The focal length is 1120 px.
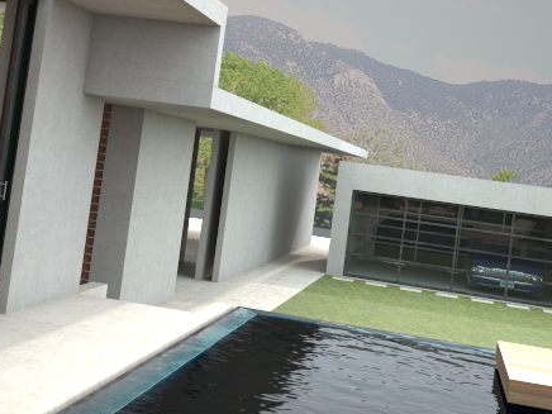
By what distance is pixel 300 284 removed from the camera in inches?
963

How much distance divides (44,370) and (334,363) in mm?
3367

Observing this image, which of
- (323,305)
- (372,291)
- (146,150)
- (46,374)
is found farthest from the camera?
(372,291)

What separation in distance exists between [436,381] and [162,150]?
6.71 metres

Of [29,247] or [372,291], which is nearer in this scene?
[29,247]

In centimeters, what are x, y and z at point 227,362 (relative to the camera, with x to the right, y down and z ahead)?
(-46, 140, 1047)

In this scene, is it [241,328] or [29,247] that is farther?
[241,328]

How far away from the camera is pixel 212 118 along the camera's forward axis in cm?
1591

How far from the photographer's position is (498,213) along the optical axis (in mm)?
27535

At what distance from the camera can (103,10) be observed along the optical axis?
12.2 meters

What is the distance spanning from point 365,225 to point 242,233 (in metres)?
4.64

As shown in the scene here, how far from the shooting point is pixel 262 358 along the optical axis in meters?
11.0

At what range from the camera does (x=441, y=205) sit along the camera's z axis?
90.9 feet

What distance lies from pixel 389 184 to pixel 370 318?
25.9ft

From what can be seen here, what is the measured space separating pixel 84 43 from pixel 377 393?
16.6 ft

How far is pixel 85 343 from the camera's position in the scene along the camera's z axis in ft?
33.8

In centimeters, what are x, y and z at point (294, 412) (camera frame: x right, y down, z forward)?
(12, 154, 887)

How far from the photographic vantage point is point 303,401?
929cm

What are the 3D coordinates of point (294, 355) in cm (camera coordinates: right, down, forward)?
(17, 145, 1145)

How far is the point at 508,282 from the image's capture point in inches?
1084

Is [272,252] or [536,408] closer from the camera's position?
[536,408]

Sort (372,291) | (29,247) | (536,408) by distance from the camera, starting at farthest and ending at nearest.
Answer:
(372,291)
(29,247)
(536,408)

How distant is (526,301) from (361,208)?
4.35 metres
